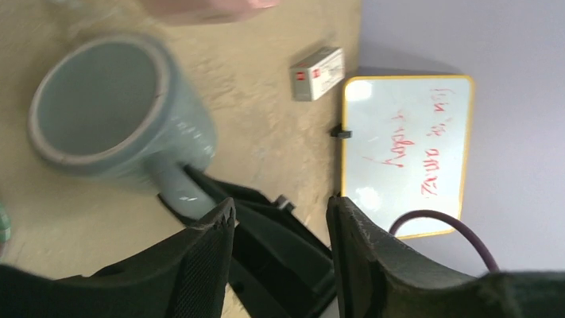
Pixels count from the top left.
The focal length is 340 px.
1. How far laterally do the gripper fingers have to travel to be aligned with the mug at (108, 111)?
Left 11.5 centimetres
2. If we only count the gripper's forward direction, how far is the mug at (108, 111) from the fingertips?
~7.6 centimetres
